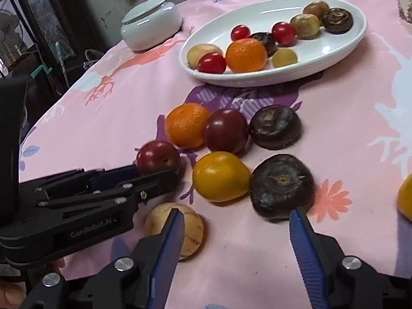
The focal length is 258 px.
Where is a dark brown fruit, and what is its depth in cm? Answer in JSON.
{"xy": [281, 187], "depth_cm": 16.4}
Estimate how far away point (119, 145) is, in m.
0.288
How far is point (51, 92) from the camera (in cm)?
153.6
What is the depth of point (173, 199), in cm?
21.0
